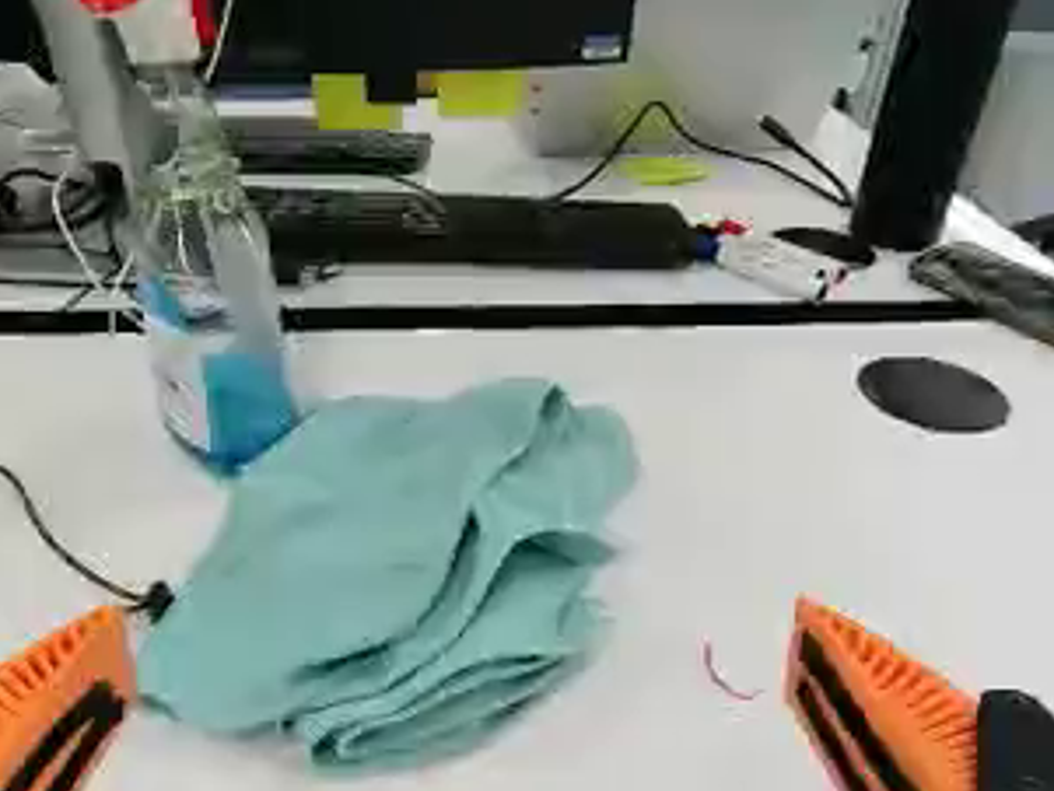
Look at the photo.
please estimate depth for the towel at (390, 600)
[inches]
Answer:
Close to 13.9in.
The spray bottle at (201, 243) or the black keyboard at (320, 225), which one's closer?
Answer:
Pretty sure it's the spray bottle.
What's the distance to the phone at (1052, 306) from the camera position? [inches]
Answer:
Approximately 24.2in.
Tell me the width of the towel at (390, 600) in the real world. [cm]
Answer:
Just about 18.8cm.
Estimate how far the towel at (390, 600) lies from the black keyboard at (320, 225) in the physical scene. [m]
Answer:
It's about 0.421m.
